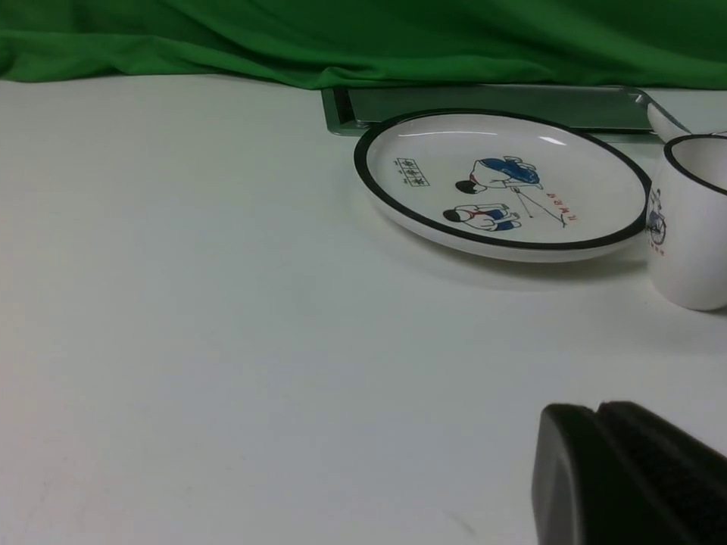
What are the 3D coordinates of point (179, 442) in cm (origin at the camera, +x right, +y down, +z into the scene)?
(-7.4, 6.9, 27.3)

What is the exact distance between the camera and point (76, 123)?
496 mm

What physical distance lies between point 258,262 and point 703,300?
0.237 m

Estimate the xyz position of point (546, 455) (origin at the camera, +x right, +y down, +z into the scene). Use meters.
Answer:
(0.029, 0.030, 0.112)

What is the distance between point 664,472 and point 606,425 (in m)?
0.012

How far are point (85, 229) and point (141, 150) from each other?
104 mm

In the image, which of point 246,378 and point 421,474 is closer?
point 421,474

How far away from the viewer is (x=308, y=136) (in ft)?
1.687

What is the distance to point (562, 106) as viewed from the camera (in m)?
0.594

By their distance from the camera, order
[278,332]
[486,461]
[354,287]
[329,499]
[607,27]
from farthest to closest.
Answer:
[607,27]
[354,287]
[278,332]
[486,461]
[329,499]

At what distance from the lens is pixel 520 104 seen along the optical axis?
1.931 ft

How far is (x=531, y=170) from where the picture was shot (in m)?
0.479

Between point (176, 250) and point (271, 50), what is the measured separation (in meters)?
0.275

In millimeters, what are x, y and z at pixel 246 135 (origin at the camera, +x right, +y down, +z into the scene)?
(-87, -101, 505)

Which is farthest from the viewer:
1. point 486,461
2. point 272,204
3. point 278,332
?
point 272,204

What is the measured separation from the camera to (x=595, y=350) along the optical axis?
0.346 meters

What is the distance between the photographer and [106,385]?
0.293m

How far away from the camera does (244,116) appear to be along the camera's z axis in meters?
0.534

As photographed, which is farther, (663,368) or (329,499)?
(663,368)

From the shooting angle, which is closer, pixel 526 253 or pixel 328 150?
pixel 526 253

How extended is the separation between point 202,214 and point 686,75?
0.485m

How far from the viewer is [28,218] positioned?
1.281ft

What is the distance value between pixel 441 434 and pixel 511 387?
0.047m
